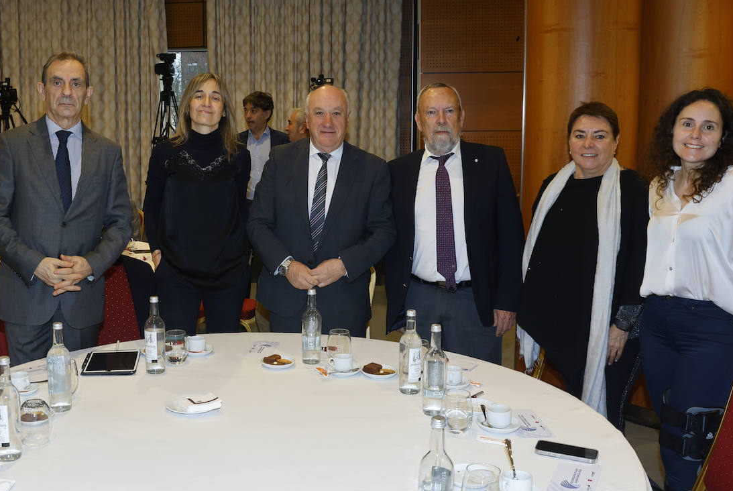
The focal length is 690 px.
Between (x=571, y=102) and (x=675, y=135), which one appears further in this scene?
(x=571, y=102)

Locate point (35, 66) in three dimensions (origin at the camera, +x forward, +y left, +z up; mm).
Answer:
(9211, 4351, 2352)

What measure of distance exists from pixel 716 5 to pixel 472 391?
2635 mm

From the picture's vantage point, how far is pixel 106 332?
406 centimetres

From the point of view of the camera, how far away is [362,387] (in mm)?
2161

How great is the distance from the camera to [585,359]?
9.61 feet

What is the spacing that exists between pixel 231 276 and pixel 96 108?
6.76 m

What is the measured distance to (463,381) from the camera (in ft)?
7.08

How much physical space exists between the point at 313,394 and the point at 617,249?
1527 mm

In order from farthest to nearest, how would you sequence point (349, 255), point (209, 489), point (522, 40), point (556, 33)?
1. point (522, 40)
2. point (556, 33)
3. point (349, 255)
4. point (209, 489)

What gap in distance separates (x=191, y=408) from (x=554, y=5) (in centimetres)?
284

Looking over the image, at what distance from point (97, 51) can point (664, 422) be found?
28.2 ft

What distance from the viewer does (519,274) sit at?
313 centimetres

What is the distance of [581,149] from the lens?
2.93 metres

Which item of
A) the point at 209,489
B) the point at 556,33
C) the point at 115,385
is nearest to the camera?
the point at 209,489

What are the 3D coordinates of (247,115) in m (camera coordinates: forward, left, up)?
(6.50, 1.11, 1.22)

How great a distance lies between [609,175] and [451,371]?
1.31 m

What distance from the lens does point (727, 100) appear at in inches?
95.7

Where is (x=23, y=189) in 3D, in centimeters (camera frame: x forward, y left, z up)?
(284, 138, 23)

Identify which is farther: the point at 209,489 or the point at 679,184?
the point at 679,184

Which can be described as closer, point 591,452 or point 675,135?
point 591,452

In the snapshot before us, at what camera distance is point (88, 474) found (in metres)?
1.55

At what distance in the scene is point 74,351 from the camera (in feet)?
8.49
